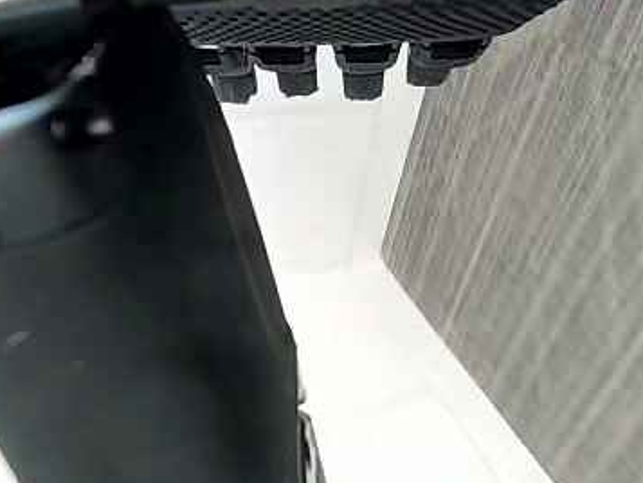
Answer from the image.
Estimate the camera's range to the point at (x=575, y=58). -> Around 773 mm.
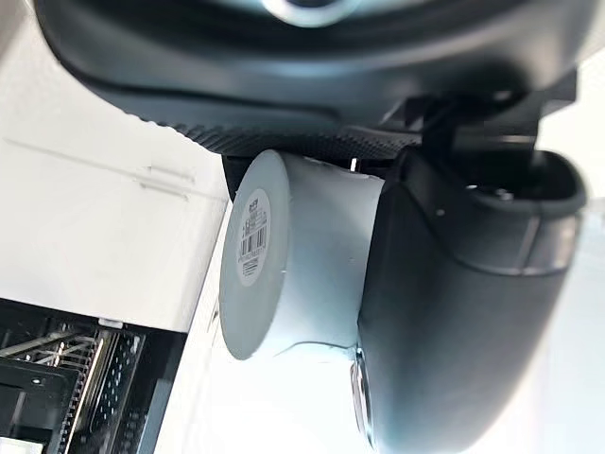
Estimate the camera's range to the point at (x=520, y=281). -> Around 46 mm.
